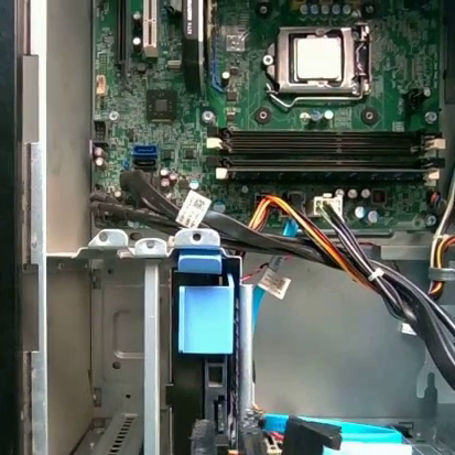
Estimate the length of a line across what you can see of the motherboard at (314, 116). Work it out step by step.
Physical size ≈ 24.1 cm
Edges: (95, 116), (440, 116)
Size in the image = 440 - 95 = 345 px
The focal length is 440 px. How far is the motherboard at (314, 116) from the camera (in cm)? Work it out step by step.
Depth = focal length × physical size / size in the image = 440 × 24.1 / 345 = 30.7 cm
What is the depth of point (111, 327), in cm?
32.2
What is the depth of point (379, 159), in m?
0.296
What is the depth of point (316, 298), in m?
0.325
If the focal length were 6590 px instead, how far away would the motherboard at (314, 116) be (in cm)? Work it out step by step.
Depth = focal length × physical size / size in the image = 6590 × 24.1 / 345 = 460.3 cm
